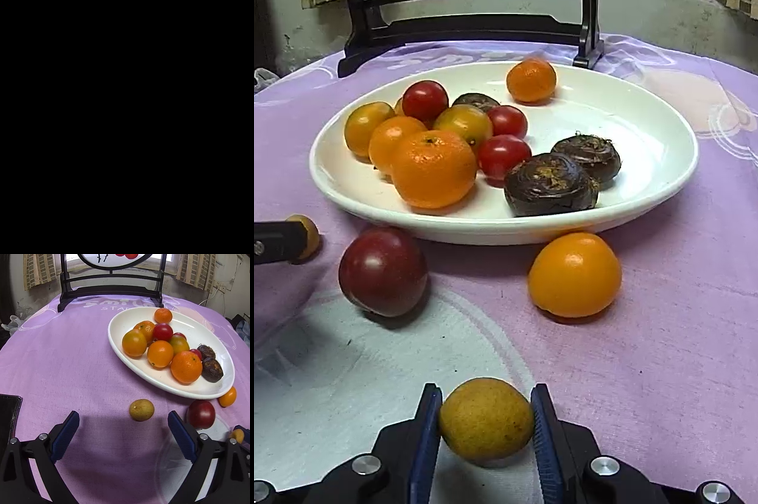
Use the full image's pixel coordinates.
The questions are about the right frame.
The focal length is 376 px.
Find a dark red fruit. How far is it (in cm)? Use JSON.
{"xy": [382, 270], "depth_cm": 14.4}
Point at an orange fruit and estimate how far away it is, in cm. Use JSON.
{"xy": [573, 275], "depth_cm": 14.2}
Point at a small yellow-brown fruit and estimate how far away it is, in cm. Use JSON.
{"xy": [486, 422], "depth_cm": 10.3}
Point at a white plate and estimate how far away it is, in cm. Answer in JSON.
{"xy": [661, 128], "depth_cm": 22.9}
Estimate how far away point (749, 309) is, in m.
0.153
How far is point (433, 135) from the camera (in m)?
0.179
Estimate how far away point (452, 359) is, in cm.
15.0
